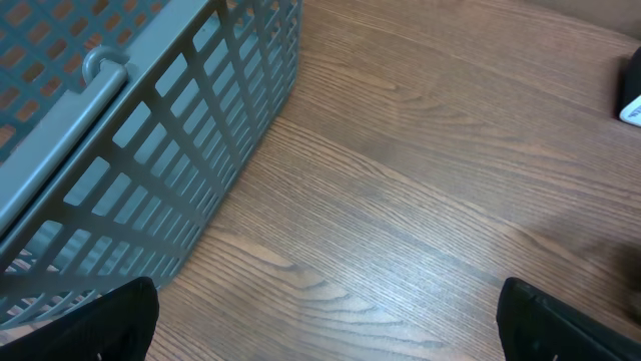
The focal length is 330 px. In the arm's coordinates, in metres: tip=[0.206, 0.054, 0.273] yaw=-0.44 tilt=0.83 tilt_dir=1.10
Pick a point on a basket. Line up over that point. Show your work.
Basket: pixel (203, 61)
Going straight down, the gripper lands at: (312, 305)
Offset right in the image ~ -0.073 m
Offset up in the image ~ 0.141 m
Image right, in the arm's axes = (cos(yaw), sin(yaw)) = (cos(-0.44), sin(-0.44)) = (0.905, -0.426)
Image up, in the arm's axes = (-sin(yaw), cos(yaw)) = (0.426, 0.905)
Move = offset right * image right + offset up * image up = -0.073 * (0.905, -0.426) + 0.141 * (0.426, 0.905) = (-0.006, 0.159) m
Target = tip + move = (0.206, 0.054) + (-0.006, 0.159) = (0.200, 0.213) m
Length of the move = sqrt((-0.006)**2 + 0.159**2) = 0.159 m
Already lined up (within 0.02 m)? 0.159 >= 0.02, so no
